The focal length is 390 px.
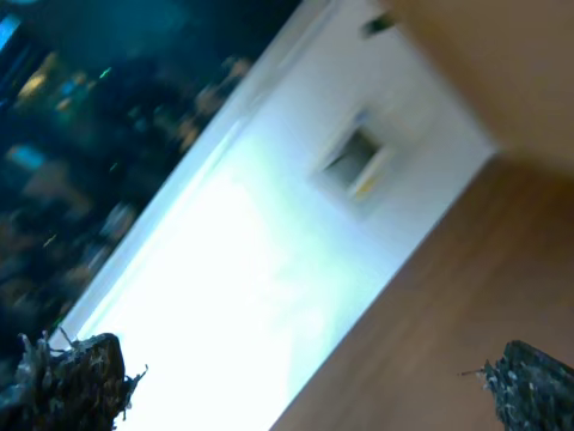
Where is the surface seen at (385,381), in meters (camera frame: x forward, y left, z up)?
(0.574, -0.149, -0.249)

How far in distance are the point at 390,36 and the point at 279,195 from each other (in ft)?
0.88

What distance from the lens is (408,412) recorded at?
0.52 meters

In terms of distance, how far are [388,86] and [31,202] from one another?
1.636 feet

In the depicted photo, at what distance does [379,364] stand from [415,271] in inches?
6.42

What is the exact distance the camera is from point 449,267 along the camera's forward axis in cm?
59.7

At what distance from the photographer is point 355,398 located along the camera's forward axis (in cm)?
59.9

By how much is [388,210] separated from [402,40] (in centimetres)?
25.4

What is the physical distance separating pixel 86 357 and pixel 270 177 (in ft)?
1.54

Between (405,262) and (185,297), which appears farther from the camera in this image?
(405,262)

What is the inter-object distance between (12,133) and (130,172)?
0.14 metres

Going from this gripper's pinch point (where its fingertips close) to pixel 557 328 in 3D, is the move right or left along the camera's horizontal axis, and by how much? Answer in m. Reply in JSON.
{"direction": "right", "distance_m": 0.314}

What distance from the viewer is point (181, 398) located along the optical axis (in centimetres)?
62.4

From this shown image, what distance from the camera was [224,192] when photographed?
53.1 cm

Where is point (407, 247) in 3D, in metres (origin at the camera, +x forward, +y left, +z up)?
(0.665, -0.211, -0.055)

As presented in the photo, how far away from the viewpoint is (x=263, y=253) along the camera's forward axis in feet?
1.91

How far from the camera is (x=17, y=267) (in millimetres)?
532

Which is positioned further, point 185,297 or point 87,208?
point 185,297

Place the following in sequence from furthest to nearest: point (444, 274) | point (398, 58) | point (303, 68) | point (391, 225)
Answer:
point (391, 225) → point (444, 274) → point (398, 58) → point (303, 68)

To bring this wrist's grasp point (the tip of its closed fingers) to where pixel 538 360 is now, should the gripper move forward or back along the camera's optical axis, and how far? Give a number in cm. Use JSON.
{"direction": "back", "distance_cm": 1.8}

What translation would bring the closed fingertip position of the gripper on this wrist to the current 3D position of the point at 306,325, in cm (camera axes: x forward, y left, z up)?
(56.0, -2.8, -15.0)

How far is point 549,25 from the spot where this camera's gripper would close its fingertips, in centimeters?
39.1

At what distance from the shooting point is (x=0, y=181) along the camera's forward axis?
0.49 meters

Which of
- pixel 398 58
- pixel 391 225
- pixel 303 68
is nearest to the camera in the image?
pixel 303 68

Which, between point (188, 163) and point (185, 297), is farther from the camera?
point (185, 297)

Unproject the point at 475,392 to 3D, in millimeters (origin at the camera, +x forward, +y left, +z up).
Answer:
(468, -236, -221)

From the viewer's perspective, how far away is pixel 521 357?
0.08 meters
